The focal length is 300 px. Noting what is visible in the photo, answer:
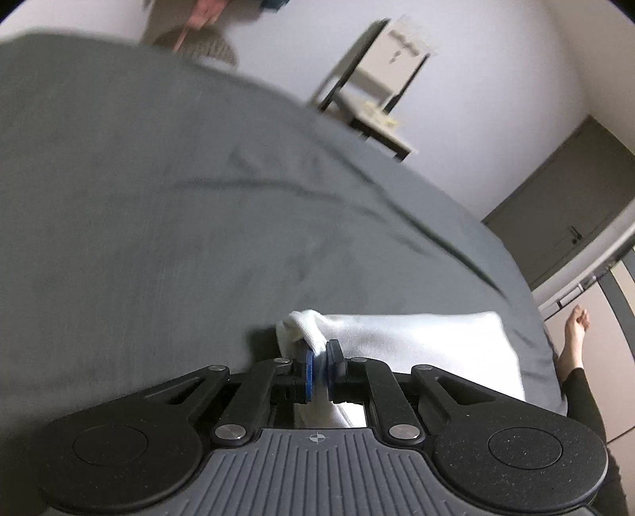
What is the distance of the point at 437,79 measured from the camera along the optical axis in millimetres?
1427

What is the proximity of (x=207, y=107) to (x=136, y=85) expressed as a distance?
0.294 feet

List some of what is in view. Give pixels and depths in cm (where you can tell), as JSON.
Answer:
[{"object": "grey bedsheet", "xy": [158, 199], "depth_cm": 16.7}, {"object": "small side table", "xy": [378, 122], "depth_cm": 129.9}, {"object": "white garment", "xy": [417, 336]}, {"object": "dark door", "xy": [567, 207]}]

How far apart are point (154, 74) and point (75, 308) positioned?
1.019 feet

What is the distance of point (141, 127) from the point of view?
0.20 metres

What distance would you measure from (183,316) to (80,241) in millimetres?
70

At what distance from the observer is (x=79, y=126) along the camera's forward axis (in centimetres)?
15.2

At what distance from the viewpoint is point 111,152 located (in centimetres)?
16.2

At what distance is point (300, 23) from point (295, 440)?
1.69 m

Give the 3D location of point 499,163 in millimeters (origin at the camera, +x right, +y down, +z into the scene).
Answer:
(1555, -951, 2003)

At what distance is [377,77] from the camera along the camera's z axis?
1.35 m

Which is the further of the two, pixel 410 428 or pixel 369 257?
pixel 369 257

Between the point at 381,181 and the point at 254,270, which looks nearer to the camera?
the point at 254,270

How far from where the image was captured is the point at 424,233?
0.42 metres

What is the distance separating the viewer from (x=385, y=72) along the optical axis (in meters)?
1.33

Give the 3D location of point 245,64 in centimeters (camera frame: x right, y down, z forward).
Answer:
(-35.9, -111.5, 123.2)

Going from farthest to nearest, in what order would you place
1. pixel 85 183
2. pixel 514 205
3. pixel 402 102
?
pixel 514 205
pixel 402 102
pixel 85 183

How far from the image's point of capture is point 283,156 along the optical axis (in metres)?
0.30
